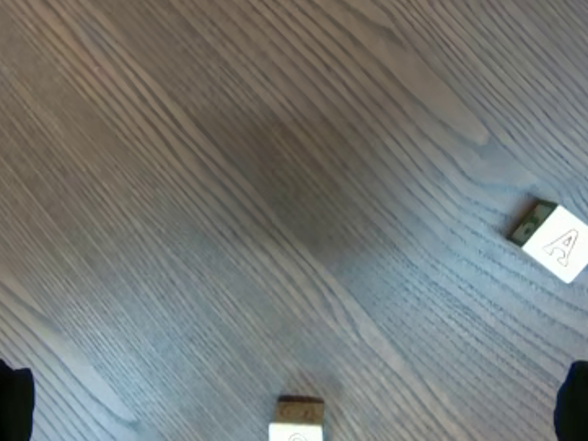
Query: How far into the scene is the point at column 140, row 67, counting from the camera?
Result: 32.3 cm
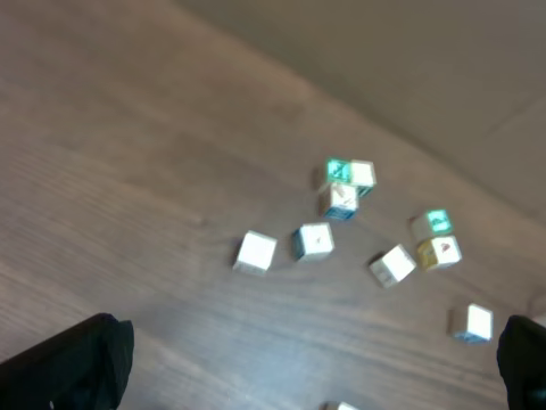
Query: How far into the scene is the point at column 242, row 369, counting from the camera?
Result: 33.8 cm
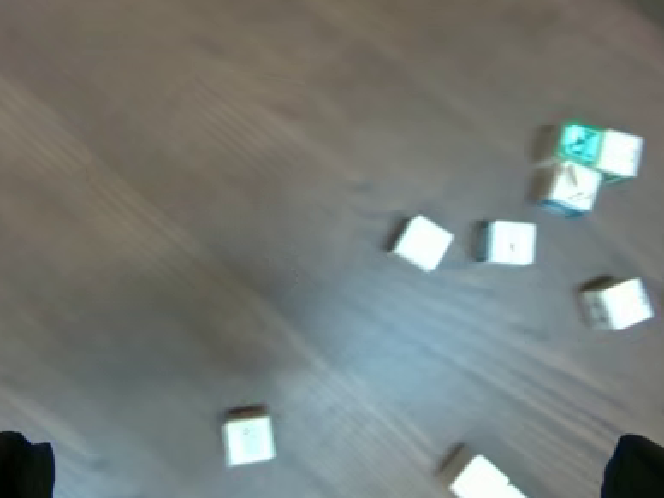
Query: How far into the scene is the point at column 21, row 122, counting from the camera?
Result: 40.5 cm
